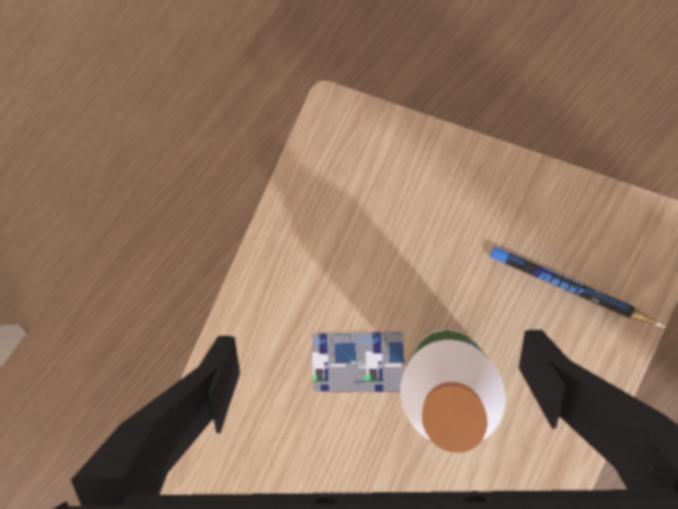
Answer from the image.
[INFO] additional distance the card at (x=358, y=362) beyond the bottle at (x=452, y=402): 201 millimetres
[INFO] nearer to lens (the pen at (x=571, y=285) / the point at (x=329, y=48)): the pen at (x=571, y=285)
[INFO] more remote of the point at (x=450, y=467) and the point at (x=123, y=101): the point at (x=123, y=101)
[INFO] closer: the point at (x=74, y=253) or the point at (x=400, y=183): the point at (x=400, y=183)
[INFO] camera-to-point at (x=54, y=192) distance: 1540 millimetres
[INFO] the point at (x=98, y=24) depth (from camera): 1573 millimetres
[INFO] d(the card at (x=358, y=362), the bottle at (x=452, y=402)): 206 millimetres
